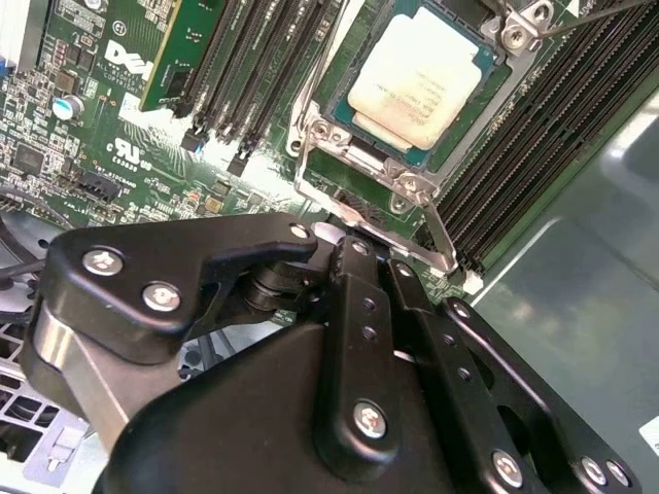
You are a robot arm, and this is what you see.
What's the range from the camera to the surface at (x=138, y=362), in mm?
It's 67 mm away.
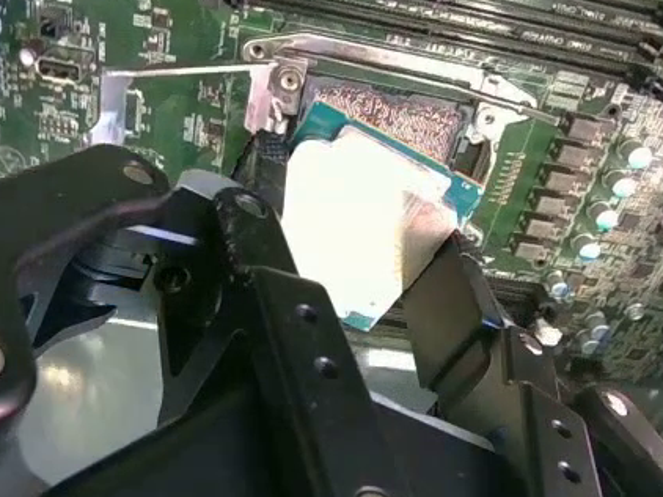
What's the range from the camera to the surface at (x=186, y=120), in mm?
It's 220 mm away.
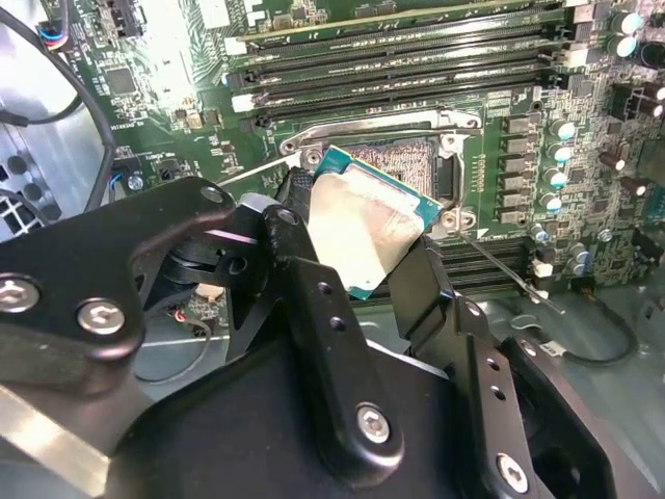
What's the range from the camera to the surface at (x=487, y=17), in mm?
It's 180 mm away.
